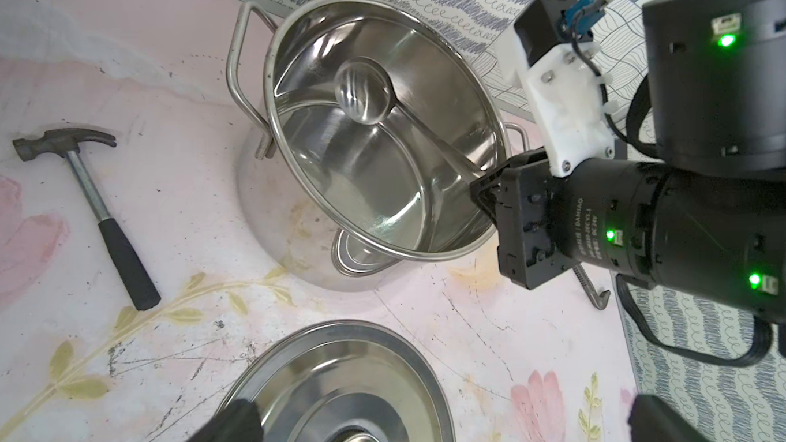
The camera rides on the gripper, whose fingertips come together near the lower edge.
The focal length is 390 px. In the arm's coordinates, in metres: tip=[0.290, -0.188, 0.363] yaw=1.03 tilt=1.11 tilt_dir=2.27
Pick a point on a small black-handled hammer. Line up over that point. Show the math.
Small black-handled hammer: pixel (95, 203)
Going straight down, the gripper lands at: (227, 441)
Offset right in the image ~ -0.151 m
Offset up in the image ~ 0.167 m
Image right, in the arm's axes = (cos(yaw), sin(yaw)) = (cos(1.03), sin(1.03)) = (0.515, 0.857)
Image up, in the arm's axes = (-sin(yaw), cos(yaw)) = (-0.857, 0.515)
Move = offset right * image right + offset up * image up = -0.151 * (0.515, 0.857) + 0.167 * (-0.857, 0.515) = (-0.221, -0.043) m
New position = tip + move = (0.290, -0.188) + (-0.221, -0.043) = (0.069, -0.231) m
Length of the move = sqrt((-0.221)**2 + (-0.043)**2) = 0.225 m
Lined up already (within 0.02 m)? 0.225 >= 0.02, so no
